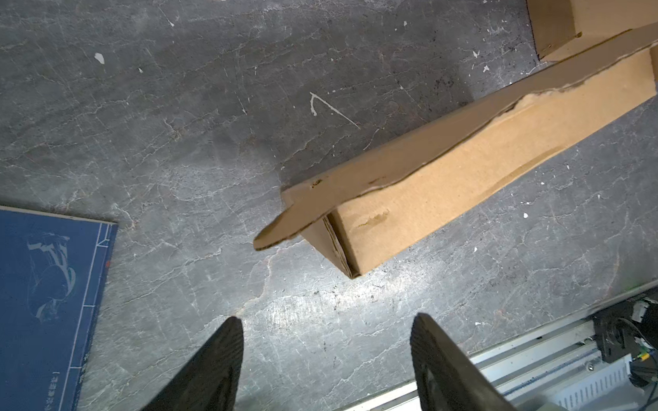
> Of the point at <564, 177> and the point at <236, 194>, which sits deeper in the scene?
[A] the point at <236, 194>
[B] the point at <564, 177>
B
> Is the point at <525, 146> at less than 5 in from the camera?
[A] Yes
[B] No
B
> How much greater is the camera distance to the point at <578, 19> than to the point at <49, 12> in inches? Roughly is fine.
4 in.
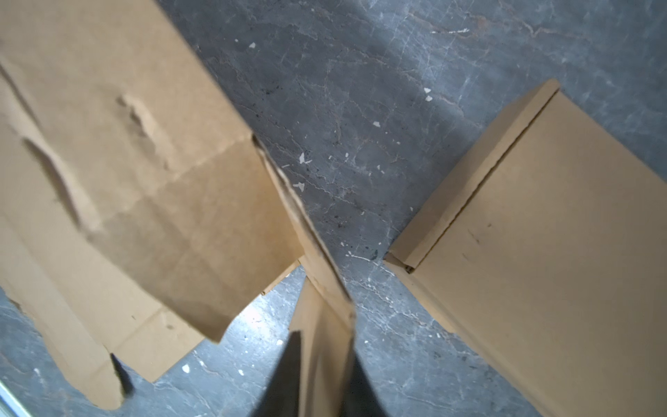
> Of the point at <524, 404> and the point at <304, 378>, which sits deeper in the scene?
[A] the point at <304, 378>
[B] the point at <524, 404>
B
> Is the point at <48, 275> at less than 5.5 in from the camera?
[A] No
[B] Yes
A
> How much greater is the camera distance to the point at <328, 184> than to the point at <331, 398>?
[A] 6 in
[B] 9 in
A
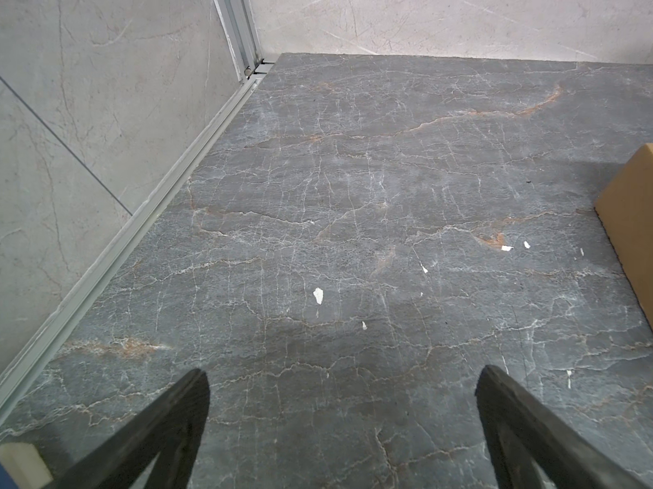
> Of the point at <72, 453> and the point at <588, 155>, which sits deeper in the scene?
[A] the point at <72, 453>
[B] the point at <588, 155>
B
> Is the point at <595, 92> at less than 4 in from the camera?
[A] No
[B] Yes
A
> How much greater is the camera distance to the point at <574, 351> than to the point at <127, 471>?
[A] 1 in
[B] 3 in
B
